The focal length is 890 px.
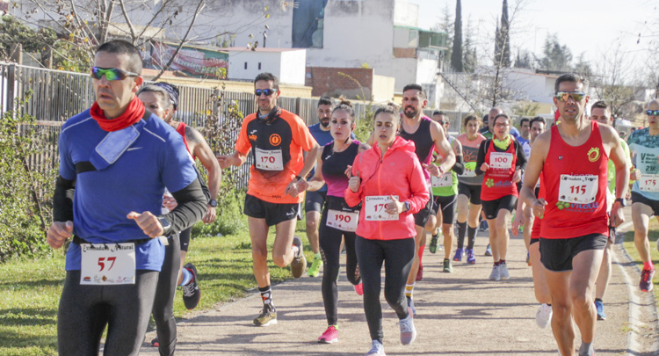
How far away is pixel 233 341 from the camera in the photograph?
24.6 feet

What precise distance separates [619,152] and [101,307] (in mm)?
3960

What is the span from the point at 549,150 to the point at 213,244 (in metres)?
8.75

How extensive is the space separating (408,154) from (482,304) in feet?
11.1

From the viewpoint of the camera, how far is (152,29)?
14610mm

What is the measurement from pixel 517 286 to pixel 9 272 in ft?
20.3

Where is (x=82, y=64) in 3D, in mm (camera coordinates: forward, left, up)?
(15517, 4330, 1985)

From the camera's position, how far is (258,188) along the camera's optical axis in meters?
8.22

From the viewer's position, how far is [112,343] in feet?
13.2

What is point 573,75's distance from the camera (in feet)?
21.0

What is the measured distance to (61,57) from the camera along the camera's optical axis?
16.9 metres

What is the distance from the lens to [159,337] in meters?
5.74

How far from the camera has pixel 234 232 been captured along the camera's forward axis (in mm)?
16895

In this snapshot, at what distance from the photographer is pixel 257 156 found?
833 centimetres

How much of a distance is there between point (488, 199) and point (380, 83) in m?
47.9

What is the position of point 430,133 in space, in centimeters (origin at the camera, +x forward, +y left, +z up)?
(878, -98, 44)

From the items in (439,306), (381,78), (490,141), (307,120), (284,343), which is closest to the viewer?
(284,343)

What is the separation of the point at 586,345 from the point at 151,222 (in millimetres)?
3629

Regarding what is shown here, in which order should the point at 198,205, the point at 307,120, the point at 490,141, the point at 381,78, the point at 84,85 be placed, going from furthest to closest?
1. the point at 381,78
2. the point at 307,120
3. the point at 84,85
4. the point at 490,141
5. the point at 198,205

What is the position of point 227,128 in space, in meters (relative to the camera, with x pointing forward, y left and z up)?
(17.18, 1.98, 0.95)

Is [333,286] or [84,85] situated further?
[84,85]

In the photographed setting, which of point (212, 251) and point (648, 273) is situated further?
point (212, 251)
